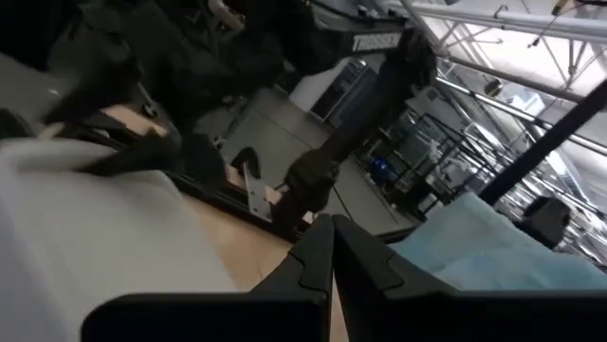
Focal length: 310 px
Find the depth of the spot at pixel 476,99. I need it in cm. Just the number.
459.6

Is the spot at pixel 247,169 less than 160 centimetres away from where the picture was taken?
yes

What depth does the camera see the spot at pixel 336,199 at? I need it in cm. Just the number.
384.9

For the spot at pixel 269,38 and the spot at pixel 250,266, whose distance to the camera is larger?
spot at pixel 250,266

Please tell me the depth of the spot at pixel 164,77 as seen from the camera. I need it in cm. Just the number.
23.2

